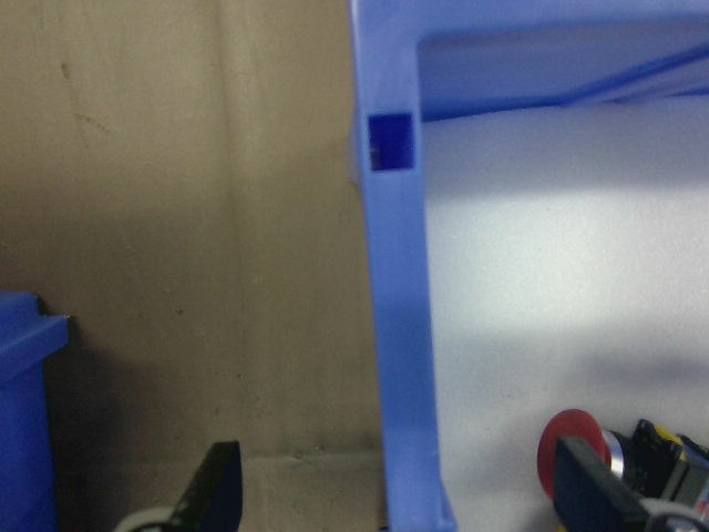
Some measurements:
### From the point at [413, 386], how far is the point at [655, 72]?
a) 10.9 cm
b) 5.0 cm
a) 10.9 cm

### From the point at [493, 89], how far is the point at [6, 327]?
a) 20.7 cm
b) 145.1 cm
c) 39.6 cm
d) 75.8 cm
a) 20.7 cm

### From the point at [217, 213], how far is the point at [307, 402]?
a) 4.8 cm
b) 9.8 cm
b) 9.8 cm

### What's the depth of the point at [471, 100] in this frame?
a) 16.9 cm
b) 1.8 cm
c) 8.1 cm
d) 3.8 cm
a) 16.9 cm

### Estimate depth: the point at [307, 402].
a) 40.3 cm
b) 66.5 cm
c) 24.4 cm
c) 24.4 cm

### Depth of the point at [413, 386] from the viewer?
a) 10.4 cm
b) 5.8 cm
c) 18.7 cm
a) 10.4 cm

